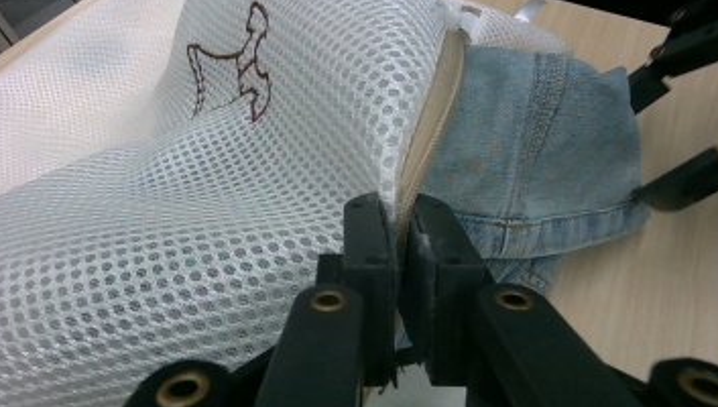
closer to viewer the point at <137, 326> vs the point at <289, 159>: the point at <137, 326>
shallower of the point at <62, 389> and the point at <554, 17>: the point at <62, 389>
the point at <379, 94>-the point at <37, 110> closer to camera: the point at <379, 94>
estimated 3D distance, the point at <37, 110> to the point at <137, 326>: 293 millimeters
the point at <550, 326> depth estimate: 66 millimeters
